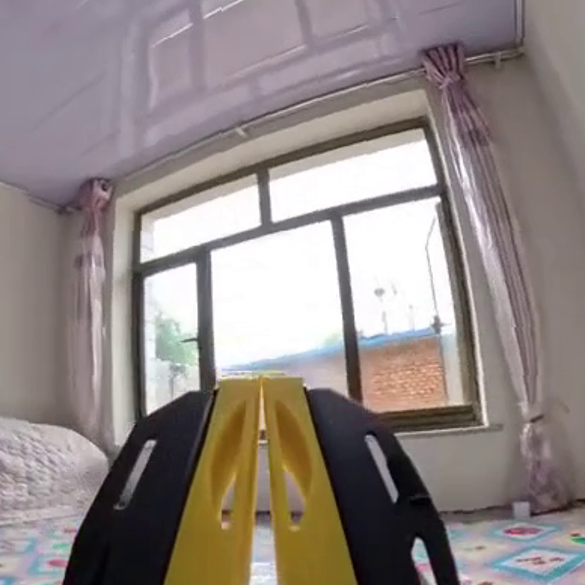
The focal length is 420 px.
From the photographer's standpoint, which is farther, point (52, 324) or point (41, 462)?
point (52, 324)

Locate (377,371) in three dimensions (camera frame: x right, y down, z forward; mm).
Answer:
(477, 429, 2305)

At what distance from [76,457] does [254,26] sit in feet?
8.445

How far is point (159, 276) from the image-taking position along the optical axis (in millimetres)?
2914

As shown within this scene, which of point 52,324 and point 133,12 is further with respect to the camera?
point 52,324

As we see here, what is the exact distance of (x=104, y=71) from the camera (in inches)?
79.08

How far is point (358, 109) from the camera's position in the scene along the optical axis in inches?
96.97

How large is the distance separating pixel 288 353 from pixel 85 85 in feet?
6.317

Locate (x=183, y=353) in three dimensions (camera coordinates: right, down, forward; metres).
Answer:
(-0.726, 0.390, 2.727)

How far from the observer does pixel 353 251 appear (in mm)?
2469

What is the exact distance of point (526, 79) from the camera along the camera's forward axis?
2113mm

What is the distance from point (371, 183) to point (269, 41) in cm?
99.1

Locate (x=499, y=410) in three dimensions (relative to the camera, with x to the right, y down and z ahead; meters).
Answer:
(1.057, 0.556, 1.940)

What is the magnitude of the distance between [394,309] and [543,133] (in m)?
1.300

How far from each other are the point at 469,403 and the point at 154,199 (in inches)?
99.06

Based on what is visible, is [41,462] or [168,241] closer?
[41,462]

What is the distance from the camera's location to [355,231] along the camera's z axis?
8.173 feet

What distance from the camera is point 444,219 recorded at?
230.0 centimetres

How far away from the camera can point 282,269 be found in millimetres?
2617

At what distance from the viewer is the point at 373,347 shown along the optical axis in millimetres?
2335

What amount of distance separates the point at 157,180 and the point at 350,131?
132.7 centimetres
